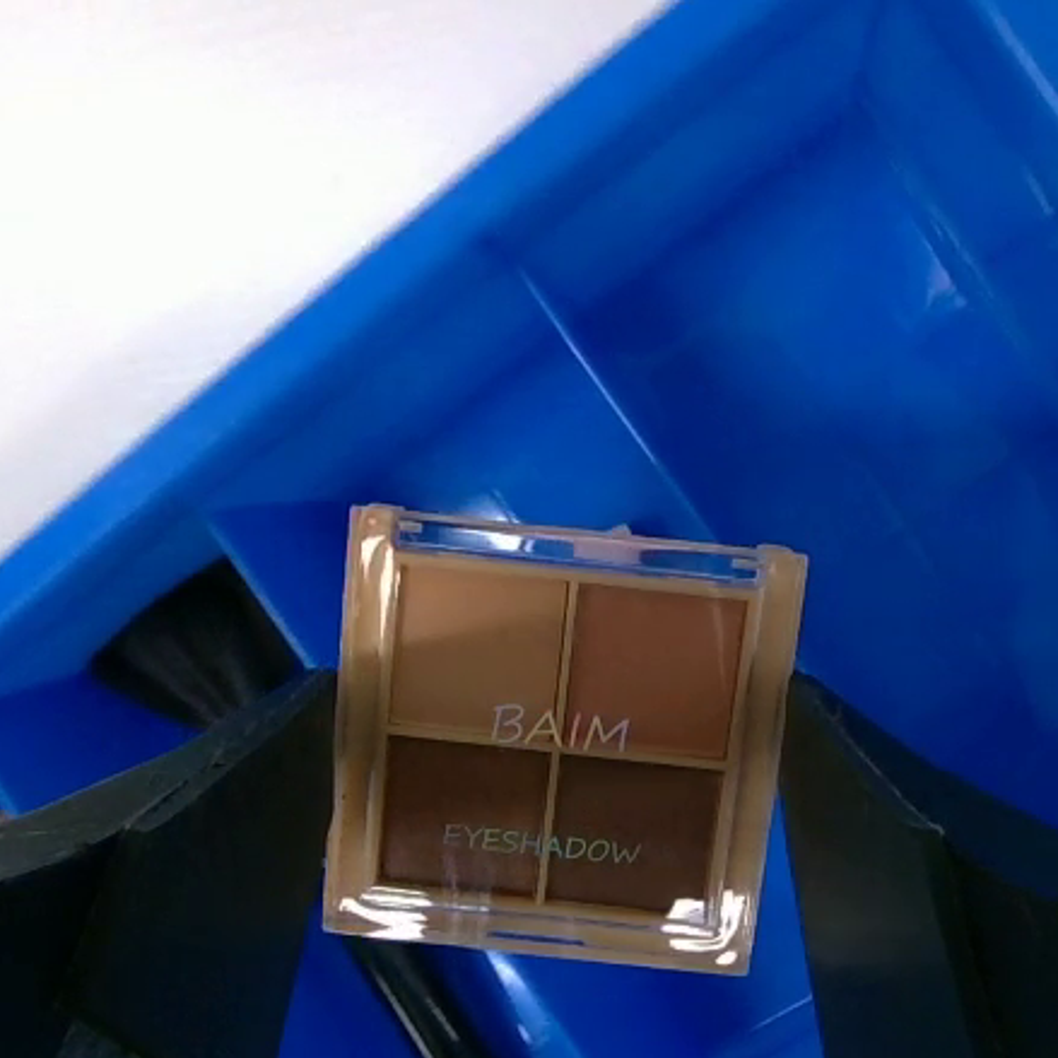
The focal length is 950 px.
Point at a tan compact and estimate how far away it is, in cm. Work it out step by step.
Location: (560, 697)
Opposite edges: (338, 717), (774, 763)
Size in the image = √((774 - 338)² + (763 - 717)²) = 438 px
Actual size ≈ 6.5 cm
Depth = focal length · actual size / size in the image = 950 · 6.5 / 438 = 14.1 cm
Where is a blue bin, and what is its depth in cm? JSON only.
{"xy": [859, 283], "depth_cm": 22.1}
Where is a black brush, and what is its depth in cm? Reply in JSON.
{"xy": [201, 651], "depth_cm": 23.0}
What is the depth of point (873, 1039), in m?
0.096
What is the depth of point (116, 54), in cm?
24.9
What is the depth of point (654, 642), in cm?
13.8
